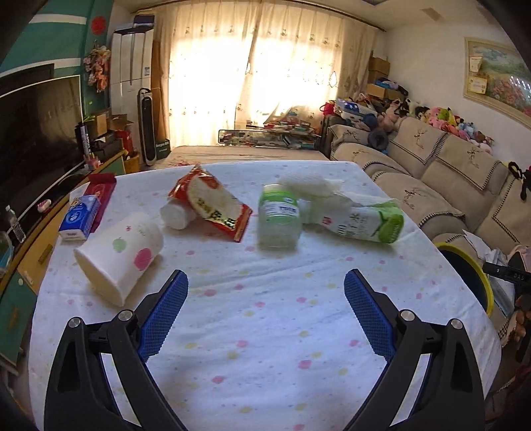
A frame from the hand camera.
> When pixel columns are numbered from the right, which object has the smaller column index, the red packet at (102, 184) or the red snack wrapper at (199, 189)?
the red snack wrapper
> Suppose someone mistakenly exchanged the positions of the red snack wrapper and the red packet at (102, 184). Would the red packet at (102, 184) end up on the right or left of the red snack wrapper from this camera's view?
right
> If the camera fired its flash, would the white paper cup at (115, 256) catch more of that light than the red snack wrapper?
yes
> If you index the photo as a matrix with rows counted from the top, does the red packet at (102, 184) sit in a later row than the white paper cup?
no
